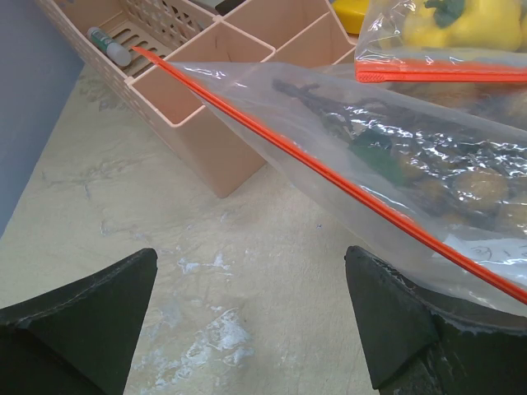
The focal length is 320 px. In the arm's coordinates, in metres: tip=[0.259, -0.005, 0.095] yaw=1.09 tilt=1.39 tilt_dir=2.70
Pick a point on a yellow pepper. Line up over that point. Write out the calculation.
Yellow pepper: at (440, 24)
Going straight down, the gripper lands at: (279, 298)
Offset right in the picture ≈ 0.128 m
Offset up in the picture ≈ 0.161 m
Picture right, in the arm's axes = (cos(yaw), sin(yaw)) = (cos(1.09), sin(1.09)) = (0.462, 0.887)
Picture up, in the arm's axes = (-sin(yaw), cos(yaw)) = (-0.887, 0.462)
Move = offset right × picture right + offset up × picture up = 0.128 × (0.462, 0.887) + 0.161 × (-0.887, 0.462) = (-0.084, 0.188) m
Target = tip + move = (0.259, -0.005) + (-0.084, 0.188) = (0.175, 0.183) m
Distance to move = √((-0.084)² + 0.188²) = 0.206 m
Lined up before the move (within 0.02 m)? 0.206 ≥ 0.02, so no
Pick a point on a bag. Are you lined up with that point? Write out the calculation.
Bag: at (412, 40)
Going straight down, the gripper lands at: (279, 298)
Offset right in the picture ≈ 0.112 m
Offset up in the picture ≈ 0.159 m
Picture right, in the arm's axes = (cos(yaw), sin(yaw)) = (cos(1.09), sin(1.09)) = (0.462, 0.887)
Picture up, in the arm's axes = (-sin(yaw), cos(yaw)) = (-0.887, 0.462)
Move = offset right × picture right + offset up × picture up = 0.112 × (0.462, 0.887) + 0.159 × (-0.887, 0.462) = (-0.089, 0.173) m
Target = tip + move = (0.259, -0.005) + (-0.089, 0.173) = (0.170, 0.168) m
Distance to move = √((-0.089)² + 0.173²) = 0.195 m
Lined up (within 0.02 m)? 0.195 ≥ 0.02, so no
